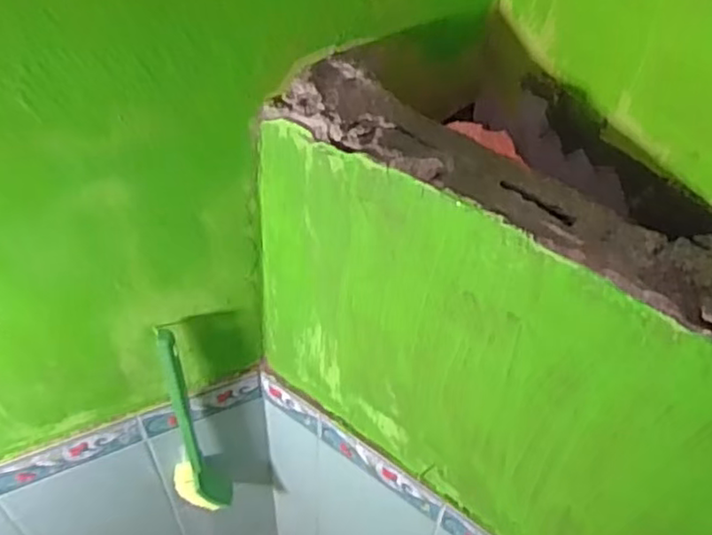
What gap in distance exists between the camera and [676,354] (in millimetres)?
490

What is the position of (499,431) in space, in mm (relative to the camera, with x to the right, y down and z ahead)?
(148, 169, 701)

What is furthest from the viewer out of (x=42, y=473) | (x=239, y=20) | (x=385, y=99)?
(x=42, y=473)

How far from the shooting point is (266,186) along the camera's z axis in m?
0.713

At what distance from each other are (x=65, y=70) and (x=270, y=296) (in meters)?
0.395

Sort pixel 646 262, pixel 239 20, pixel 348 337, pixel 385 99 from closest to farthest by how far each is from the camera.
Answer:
pixel 646 262
pixel 239 20
pixel 385 99
pixel 348 337

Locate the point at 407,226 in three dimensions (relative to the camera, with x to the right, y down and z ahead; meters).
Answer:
(0.046, -0.037, 0.605)

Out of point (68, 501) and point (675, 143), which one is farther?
point (68, 501)

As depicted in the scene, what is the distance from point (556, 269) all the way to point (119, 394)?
24.43 inches

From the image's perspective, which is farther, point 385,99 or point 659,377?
point 385,99

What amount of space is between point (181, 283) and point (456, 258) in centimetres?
34.9

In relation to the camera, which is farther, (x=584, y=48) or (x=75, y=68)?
(x=584, y=48)

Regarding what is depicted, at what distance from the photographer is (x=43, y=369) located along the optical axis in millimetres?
786

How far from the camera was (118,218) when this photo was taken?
2.194ft

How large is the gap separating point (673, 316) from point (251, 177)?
420 mm

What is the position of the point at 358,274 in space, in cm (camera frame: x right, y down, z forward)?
(0.2, 0.7, 69.7)

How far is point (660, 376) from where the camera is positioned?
51.2 cm

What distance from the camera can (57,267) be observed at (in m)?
0.685

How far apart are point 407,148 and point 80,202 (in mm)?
310

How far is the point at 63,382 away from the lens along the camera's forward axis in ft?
2.691

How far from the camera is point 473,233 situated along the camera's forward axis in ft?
1.813

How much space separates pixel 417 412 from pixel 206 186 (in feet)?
1.136

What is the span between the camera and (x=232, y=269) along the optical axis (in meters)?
0.800
